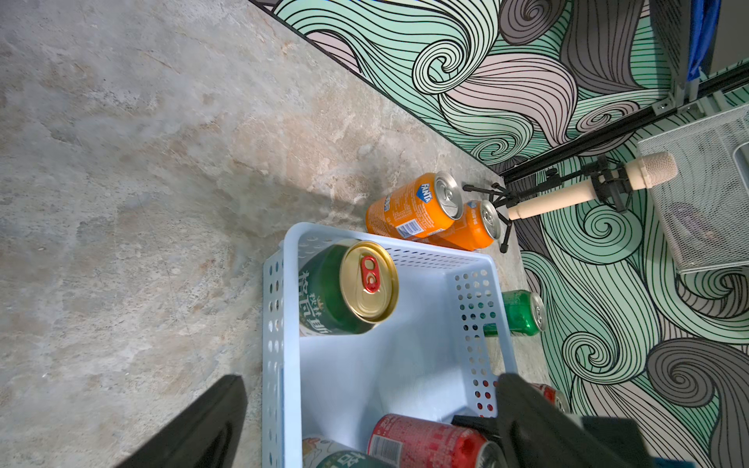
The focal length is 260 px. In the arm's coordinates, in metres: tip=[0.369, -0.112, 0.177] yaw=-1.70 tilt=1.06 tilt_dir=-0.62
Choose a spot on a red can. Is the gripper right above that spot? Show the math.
Red can: pixel (426, 441)
Going straight down, the gripper lands at: (235, 372)
Error right in the image: about 0.141 m
Error up in the image: about -0.051 m
Image right, in the arm's axes = (cos(yaw), sin(yaw)) = (cos(-1.70), sin(-1.70)) = (-0.129, -0.992)
Image up, in the arm's axes = (-sin(yaw), cos(yaw)) = (0.992, -0.129)
Move = error right * image right + error up * image up = 0.141 * (-0.129, -0.992) + (-0.051) * (0.992, -0.129) = (-0.069, -0.133) m
Goal = tip + move = (0.369, -0.112) + (-0.069, -0.133) = (0.300, -0.245) m
Length of the move = sqrt((-0.069)^2 + (-0.133)^2) = 0.150 m
Lined up (within 0.02 m)? 0.150 >= 0.02, so no
